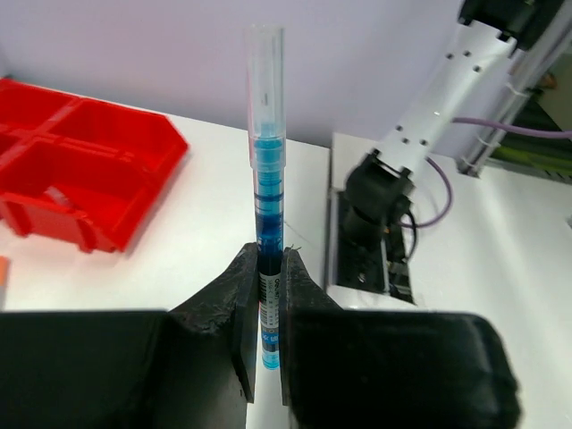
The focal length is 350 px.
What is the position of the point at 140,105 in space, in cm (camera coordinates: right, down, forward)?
(-31.4, -24.2, 75.4)

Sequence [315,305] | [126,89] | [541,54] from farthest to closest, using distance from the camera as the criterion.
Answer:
[126,89]
[541,54]
[315,305]

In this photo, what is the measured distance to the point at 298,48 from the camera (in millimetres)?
642

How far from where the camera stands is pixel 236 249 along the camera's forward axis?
50.8cm

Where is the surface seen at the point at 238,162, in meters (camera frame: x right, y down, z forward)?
(-0.088, -0.102, 0.647)

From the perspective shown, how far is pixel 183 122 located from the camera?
0.709 m

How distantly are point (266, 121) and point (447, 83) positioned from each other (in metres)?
0.375

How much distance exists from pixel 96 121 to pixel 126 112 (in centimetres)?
6.0

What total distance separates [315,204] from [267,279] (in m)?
0.481

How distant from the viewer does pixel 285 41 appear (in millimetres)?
635

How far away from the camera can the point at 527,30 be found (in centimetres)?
37.5

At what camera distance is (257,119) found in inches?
4.04

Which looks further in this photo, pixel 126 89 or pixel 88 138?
pixel 126 89

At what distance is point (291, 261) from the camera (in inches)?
4.85

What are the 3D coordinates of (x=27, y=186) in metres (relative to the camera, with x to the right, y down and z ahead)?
(-0.358, -0.044, 0.480)

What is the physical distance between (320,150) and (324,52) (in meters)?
0.184

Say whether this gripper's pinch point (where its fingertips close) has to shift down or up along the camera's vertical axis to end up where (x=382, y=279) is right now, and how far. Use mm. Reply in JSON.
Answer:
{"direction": "down", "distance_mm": 72}

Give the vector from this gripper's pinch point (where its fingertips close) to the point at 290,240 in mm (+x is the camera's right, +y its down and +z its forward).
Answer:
(12, 18, 387)

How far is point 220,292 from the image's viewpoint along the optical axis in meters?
0.094

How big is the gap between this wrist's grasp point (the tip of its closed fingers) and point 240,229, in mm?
391

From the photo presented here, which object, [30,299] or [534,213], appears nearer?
[30,299]

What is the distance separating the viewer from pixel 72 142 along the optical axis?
0.490 metres

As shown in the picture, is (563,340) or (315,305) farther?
(563,340)

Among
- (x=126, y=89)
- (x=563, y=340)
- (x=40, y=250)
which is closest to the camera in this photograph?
(x=40, y=250)

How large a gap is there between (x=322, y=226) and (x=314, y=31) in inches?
13.70

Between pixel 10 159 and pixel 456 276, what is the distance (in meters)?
0.650

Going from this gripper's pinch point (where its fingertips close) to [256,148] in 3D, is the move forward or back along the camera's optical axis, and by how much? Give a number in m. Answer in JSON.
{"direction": "back", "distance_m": 0.041}
